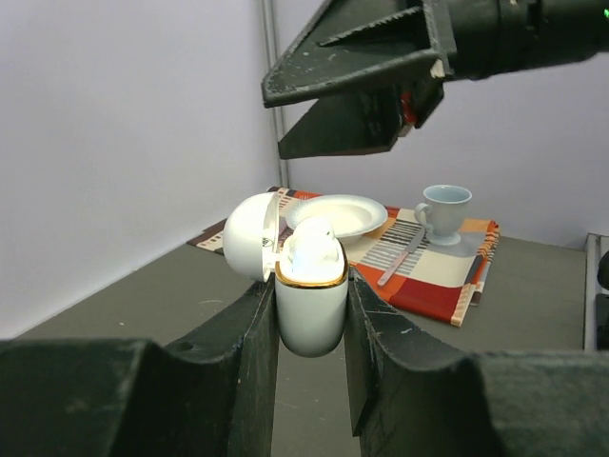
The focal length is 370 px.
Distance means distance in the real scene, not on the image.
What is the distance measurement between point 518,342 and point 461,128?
1.447 ft

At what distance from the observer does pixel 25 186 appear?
55.7cm

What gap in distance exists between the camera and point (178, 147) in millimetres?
768

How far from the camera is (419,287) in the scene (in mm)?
600

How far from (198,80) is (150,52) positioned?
0.375 ft

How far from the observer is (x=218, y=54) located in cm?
80.1

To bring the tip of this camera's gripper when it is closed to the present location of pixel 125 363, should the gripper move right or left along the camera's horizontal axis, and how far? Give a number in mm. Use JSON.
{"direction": "left", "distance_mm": 18}

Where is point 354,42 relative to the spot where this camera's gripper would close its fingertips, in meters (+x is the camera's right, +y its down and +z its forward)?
(0.020, -0.106, 0.023)

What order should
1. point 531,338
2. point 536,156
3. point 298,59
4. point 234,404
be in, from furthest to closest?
point 536,156, point 531,338, point 298,59, point 234,404

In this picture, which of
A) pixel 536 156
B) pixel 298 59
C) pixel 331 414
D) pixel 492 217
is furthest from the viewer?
pixel 492 217

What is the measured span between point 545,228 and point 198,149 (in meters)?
0.74

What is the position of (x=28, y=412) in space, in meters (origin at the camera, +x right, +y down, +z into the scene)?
(-0.023, 0.015, 0.031)

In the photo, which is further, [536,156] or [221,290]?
[536,156]

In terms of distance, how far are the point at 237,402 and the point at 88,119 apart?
0.68 metres

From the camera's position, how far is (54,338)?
551mm

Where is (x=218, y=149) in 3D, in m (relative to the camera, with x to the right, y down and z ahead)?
(-0.211, -0.185, 0.859)

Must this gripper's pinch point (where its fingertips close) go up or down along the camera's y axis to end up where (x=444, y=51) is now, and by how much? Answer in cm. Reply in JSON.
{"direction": "up", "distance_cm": 11.0}

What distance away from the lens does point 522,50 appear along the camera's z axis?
215 millimetres

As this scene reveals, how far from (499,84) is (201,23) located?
0.59m

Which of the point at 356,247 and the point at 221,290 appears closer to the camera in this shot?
the point at 221,290

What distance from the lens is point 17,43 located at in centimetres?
51.6

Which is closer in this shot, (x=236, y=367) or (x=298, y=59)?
(x=236, y=367)

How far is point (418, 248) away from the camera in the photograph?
2.309 feet

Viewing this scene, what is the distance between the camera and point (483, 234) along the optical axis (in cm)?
71.6

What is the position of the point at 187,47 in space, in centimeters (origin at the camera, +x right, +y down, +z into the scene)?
(-24.3, -36.4, 73.7)

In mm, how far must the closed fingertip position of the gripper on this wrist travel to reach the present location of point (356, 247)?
584

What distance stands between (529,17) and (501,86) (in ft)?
1.79
